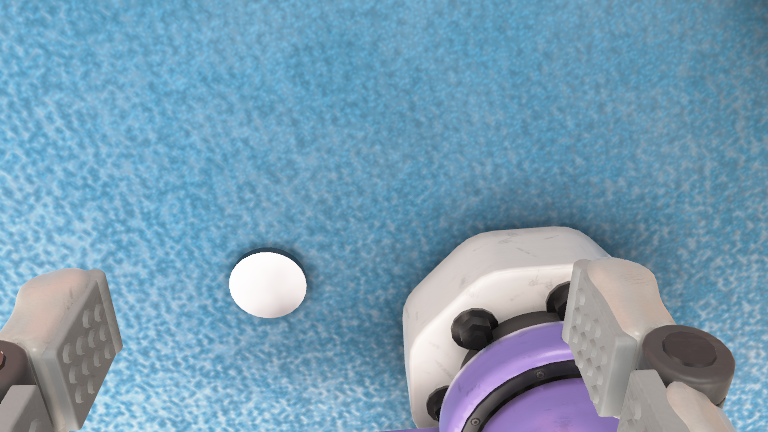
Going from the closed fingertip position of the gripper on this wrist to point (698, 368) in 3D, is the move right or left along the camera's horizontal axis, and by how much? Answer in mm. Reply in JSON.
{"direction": "right", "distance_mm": 52}

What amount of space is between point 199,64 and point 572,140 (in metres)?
0.200

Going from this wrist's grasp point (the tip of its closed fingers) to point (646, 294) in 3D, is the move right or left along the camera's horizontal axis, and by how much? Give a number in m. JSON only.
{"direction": "right", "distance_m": 0.050}

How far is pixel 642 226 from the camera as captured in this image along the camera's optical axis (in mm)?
410

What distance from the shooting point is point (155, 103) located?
36.3cm

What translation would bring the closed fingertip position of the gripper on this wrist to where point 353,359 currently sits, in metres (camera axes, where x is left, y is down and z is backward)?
(0.011, 0.074, -0.311)

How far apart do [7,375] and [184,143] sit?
286 millimetres

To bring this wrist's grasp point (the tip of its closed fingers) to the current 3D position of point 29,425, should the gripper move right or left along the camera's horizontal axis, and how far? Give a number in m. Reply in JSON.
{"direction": "left", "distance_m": 0.041}

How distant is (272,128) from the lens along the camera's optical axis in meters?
0.373

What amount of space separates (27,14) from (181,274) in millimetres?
157

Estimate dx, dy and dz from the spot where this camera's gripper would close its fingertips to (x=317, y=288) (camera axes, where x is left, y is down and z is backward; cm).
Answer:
(3.2, 2.7, -28.7)

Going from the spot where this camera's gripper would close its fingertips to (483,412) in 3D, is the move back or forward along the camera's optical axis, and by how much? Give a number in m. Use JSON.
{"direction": "forward", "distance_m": 0.203}

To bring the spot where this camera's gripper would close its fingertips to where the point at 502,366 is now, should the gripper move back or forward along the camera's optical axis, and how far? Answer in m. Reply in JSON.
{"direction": "forward", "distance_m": 0.199}

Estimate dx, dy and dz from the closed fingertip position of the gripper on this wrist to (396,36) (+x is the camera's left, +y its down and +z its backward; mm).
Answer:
(-14, -105, -226)

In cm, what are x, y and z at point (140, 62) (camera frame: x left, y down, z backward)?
(12.2, -7.7, -35.4)

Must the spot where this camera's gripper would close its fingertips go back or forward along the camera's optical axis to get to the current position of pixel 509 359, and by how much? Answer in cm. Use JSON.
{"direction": "forward", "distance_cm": 20.0}

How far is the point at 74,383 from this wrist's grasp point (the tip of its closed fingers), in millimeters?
46

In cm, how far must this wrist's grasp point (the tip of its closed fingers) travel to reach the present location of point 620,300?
4.8

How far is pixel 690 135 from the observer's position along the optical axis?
387 mm

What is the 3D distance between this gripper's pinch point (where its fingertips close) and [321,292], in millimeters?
292
